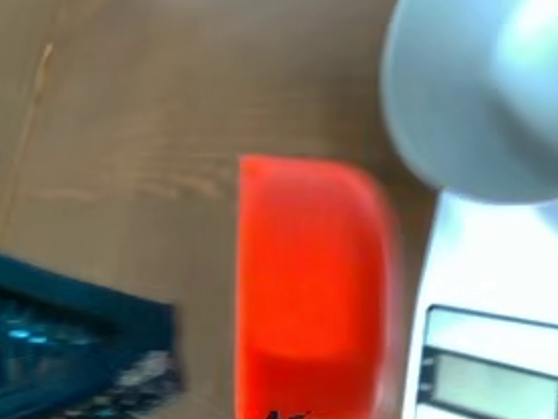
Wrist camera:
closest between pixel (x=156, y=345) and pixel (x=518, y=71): Pixel (x=156, y=345).
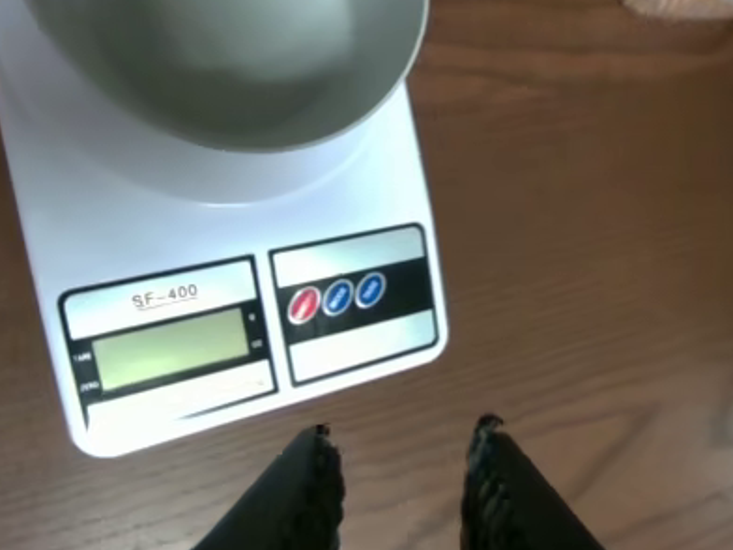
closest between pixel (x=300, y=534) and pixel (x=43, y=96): Pixel (x=300, y=534).
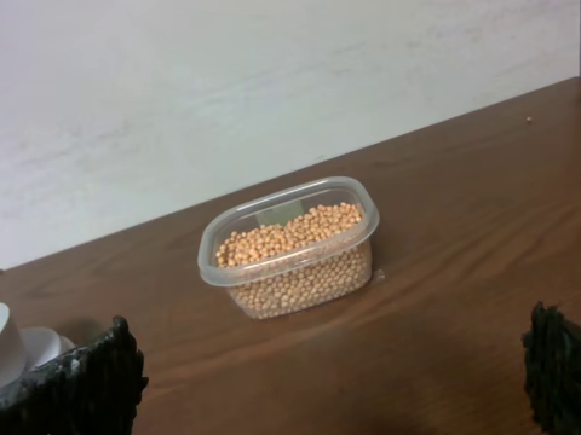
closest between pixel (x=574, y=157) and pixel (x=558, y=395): Pixel (x=558, y=395).
